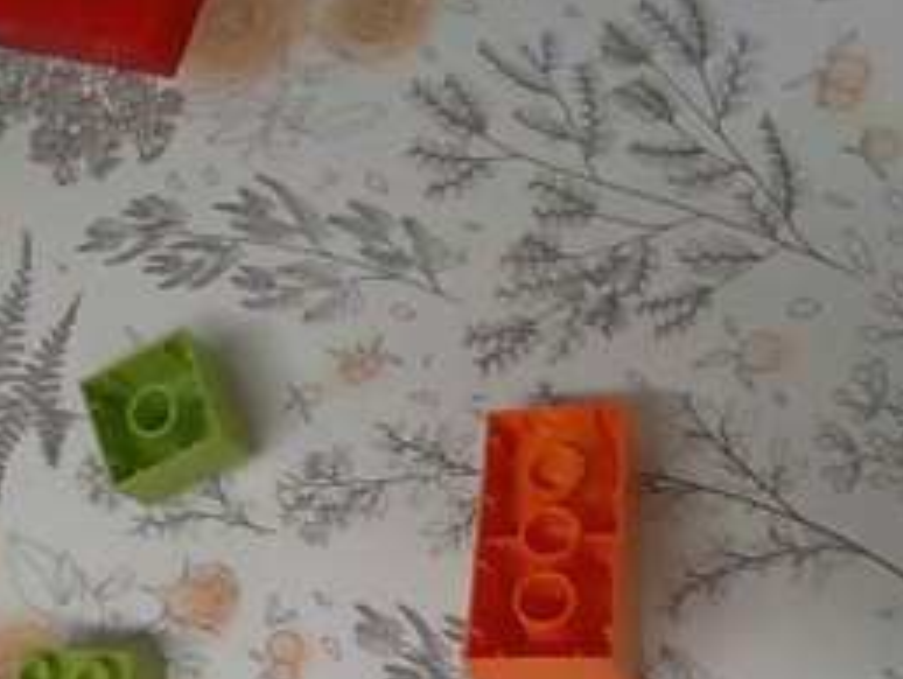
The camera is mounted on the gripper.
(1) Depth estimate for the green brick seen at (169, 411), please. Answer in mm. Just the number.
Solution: 348
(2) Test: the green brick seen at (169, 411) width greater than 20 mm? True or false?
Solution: true
